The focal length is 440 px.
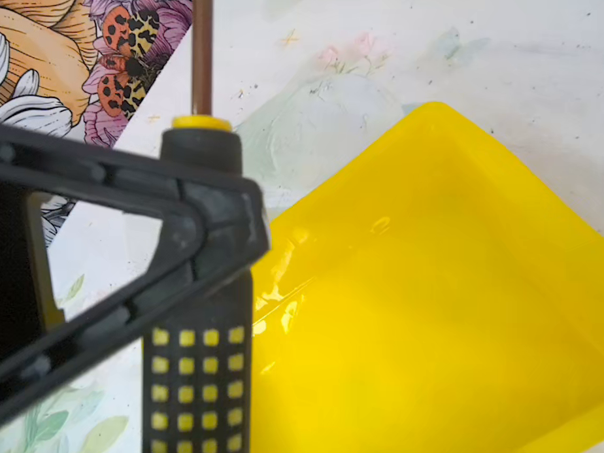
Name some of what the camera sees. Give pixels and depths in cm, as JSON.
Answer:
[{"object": "screwdriver", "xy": [195, 419], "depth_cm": 9.0}, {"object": "bin", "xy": [450, 330], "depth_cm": 27.8}]

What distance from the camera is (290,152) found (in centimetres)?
41.3

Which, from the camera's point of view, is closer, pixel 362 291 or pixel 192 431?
pixel 192 431

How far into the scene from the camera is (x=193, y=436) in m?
0.090

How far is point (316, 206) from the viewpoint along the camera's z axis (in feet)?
1.026

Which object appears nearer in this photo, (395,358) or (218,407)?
(218,407)

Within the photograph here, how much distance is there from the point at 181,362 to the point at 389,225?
0.255 meters

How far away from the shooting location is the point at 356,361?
295 mm

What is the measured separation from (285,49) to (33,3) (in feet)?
1.062

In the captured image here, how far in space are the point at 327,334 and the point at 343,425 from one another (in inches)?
2.24

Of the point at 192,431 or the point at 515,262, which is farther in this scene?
the point at 515,262

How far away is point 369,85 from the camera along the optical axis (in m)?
0.409

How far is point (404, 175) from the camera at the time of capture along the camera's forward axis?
1.037 ft

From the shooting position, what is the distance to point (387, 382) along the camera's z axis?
281 mm

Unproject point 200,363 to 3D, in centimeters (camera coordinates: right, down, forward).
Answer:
(-2.1, 2.7, 9.0)

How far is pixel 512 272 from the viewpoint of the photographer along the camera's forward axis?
27.5cm

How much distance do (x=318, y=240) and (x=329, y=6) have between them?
0.289 meters

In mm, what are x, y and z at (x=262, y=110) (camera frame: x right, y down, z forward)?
(-43, -114, 463)
